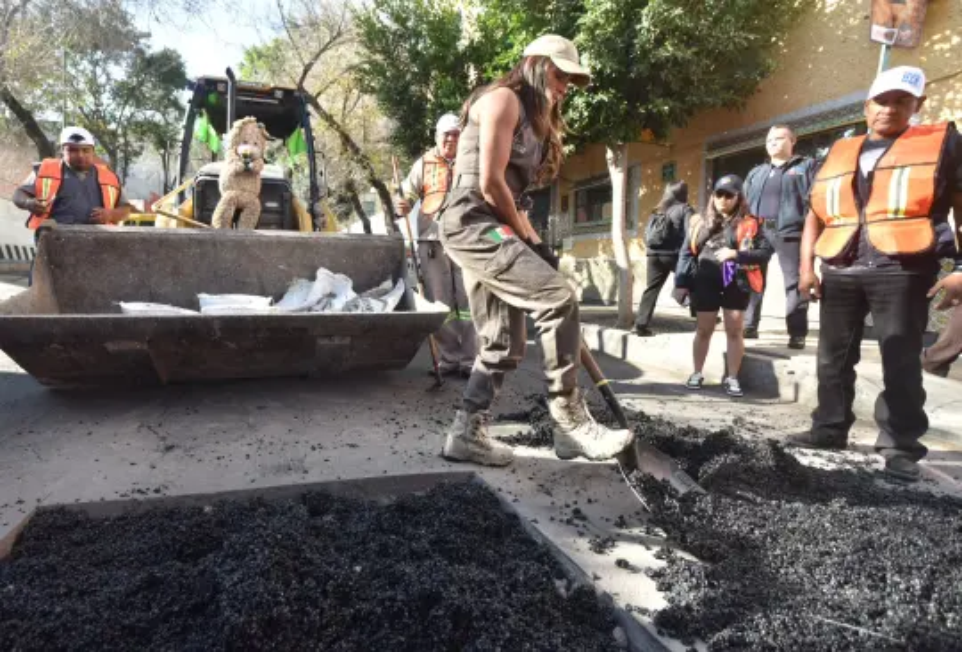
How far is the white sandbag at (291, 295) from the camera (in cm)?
423.8
